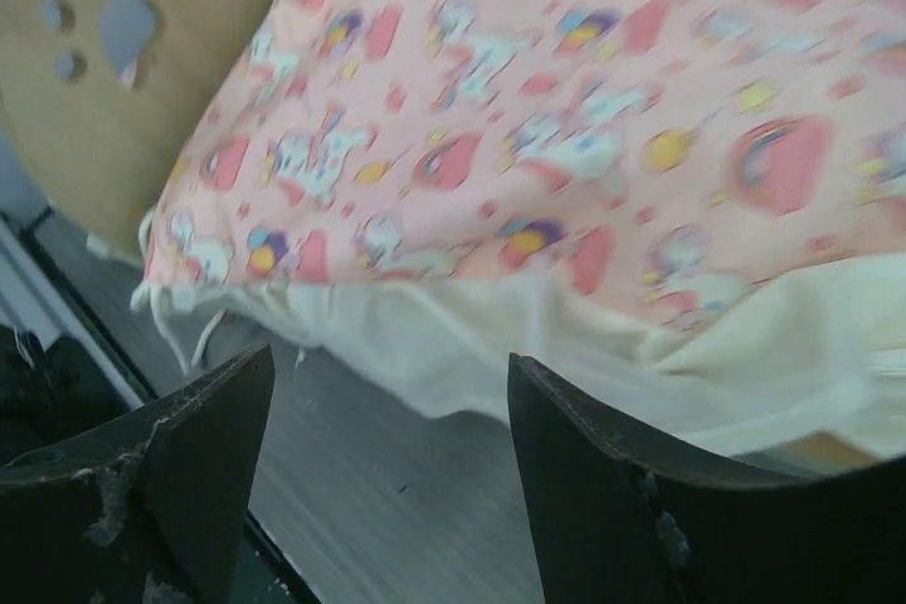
The forward distance from the fingertips along the gripper's pointing direction to the headboard at (96, 131) is 0.19 m.
Compared with the jaws, the headboard at (96, 131) is off to the left.
